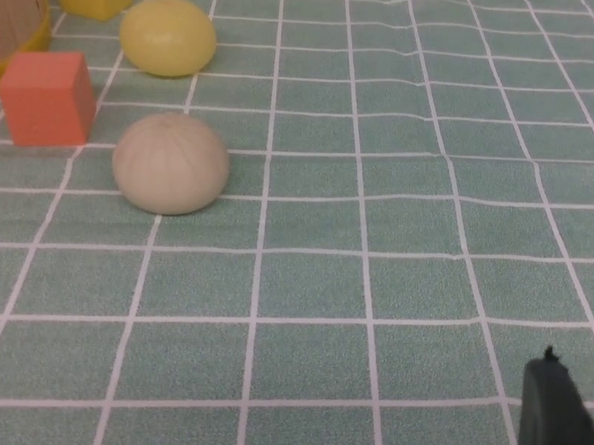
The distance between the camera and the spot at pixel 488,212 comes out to 0.325 m.
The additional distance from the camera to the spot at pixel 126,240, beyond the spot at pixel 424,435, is 0.080 m.
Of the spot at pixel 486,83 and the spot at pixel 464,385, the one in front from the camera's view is the spot at pixel 464,385.
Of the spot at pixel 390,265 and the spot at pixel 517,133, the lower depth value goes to the spot at pixel 390,265.
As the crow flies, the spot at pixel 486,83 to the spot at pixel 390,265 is 0.184 m.
